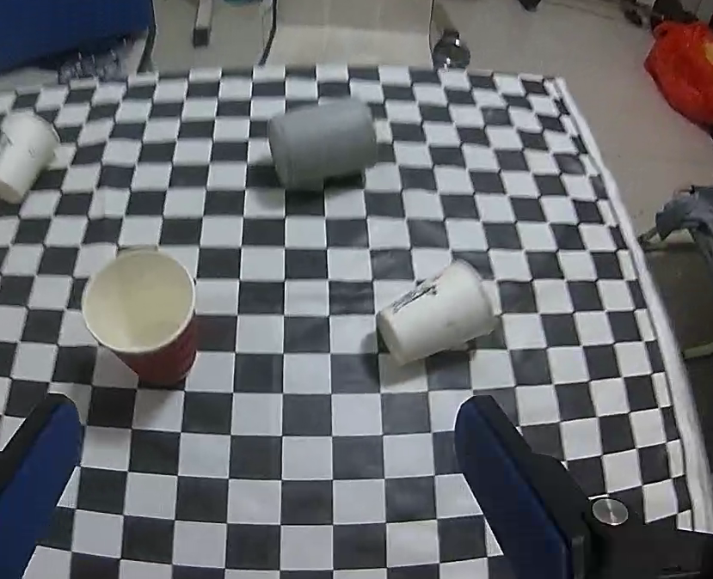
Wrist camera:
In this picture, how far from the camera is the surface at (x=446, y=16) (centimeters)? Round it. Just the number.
210

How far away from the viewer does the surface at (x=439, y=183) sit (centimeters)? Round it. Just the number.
61

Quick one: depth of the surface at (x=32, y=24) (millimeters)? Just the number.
1020

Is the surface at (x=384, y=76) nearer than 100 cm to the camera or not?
yep

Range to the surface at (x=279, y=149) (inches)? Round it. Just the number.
21

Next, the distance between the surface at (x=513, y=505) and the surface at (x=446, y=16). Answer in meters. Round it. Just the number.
2.38

